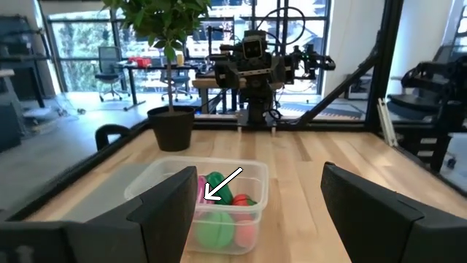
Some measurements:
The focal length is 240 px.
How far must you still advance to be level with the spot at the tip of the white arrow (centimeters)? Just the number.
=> 14.2
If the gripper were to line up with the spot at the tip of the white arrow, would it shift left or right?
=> left
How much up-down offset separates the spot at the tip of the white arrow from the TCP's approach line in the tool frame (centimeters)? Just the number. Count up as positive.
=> -11.1
